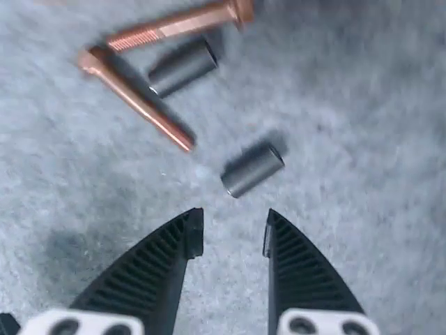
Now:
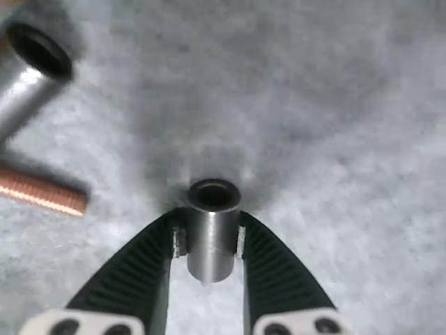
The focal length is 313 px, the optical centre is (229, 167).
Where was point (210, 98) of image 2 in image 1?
[278, 96]
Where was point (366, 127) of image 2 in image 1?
[364, 132]
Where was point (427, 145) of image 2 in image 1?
[403, 153]
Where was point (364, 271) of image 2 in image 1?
[357, 253]
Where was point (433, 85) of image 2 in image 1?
[405, 112]
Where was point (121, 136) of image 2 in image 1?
[224, 109]
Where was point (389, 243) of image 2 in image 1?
[377, 230]
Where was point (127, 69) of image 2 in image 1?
[240, 72]
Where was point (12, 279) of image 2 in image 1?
[121, 197]
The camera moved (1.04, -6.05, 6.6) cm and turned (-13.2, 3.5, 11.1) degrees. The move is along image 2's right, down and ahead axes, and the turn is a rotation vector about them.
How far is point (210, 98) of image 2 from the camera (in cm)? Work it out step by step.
In image 1: (278, 96)
Lens distortion: small
Corrected for the turn = (278, 96) rotated by (13.2, -3.5, -11.1) degrees = (239, 8)
Disparity in y = 8 - 98 = -90 px
Pixels from centre = 8 - 167 = -159 px
Depth = (focal length × move down - pixels from centre × move ahead) / disparity = (313 × (-6.05) - (-159) × 6.6) / (-90) = (-1893.65 - (-1049.4)) / (-90) = -844.25 / (-90) = 9.4 cm
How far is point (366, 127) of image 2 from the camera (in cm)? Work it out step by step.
In image 1: (364, 132)
Lens distortion: small
Corrected for the turn = (364, 132) rotated by (13.2, -3.5, -11.1) degrees = (333, 33)
Disparity in y = 33 - 127 = -94 px
Pixels from centre = 33 - 167 = -134 px
Depth = (focal length × move down - pixels from centre × move ahead) / disparity = (313 × (-6.05) - (-134) × 6.6) / (-94) = (-1893.65 - (-884.4)) / (-94) = -1009.25 / (-94) = 10.7 cm
